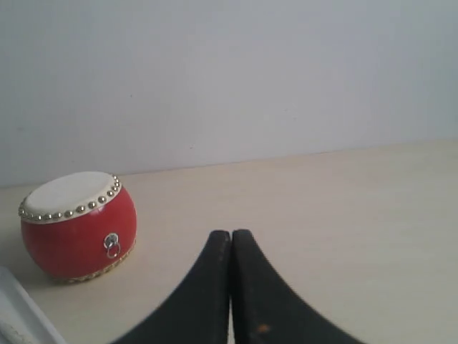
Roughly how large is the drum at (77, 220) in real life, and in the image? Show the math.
True size ≈ 14.3 cm
Opposite edges: (61, 177), (98, 275)
Apparent size = √((98 - 61)² + (275 - 177)²) = 105 px
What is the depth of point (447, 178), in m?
0.553
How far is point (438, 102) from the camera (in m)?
0.664
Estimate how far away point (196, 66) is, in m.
0.643
